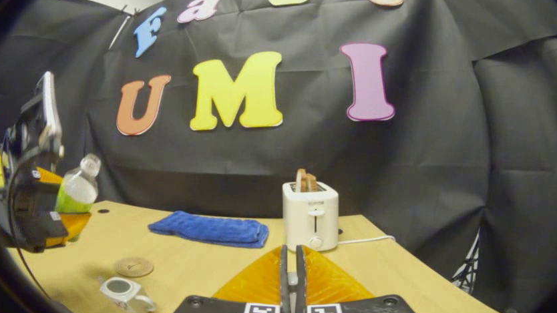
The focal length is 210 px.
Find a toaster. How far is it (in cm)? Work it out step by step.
Pixel: (310, 215)
Edges: (283, 216), (337, 216)
Span in pixels = 337 - 283 = 54 px
True span ≈ 12.3 cm
Depth = focal length * true span / span in pixels = 210 * 12.3 / 54 = 47.8 cm
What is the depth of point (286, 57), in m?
0.70
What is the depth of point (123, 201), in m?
0.75
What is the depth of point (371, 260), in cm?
39.1
